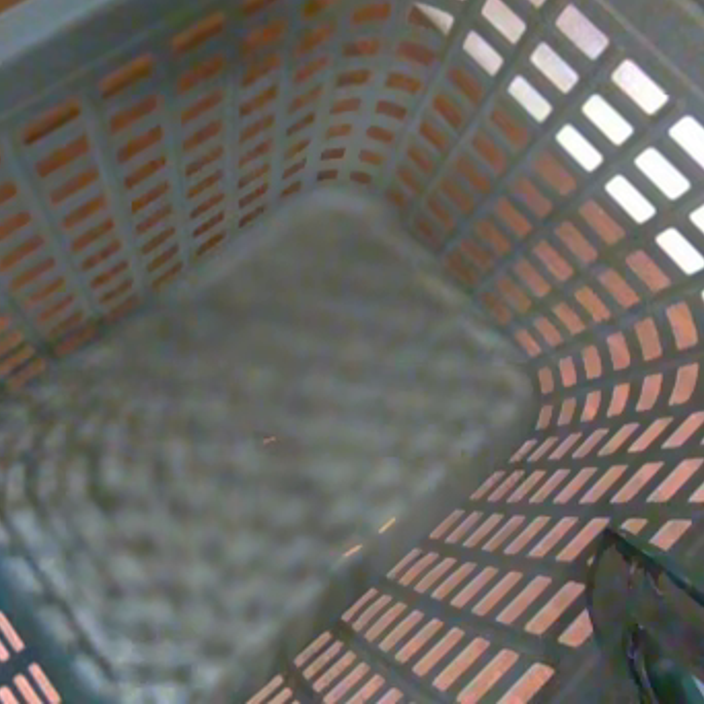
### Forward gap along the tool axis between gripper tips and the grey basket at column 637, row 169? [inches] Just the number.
9.4

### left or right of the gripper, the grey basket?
right

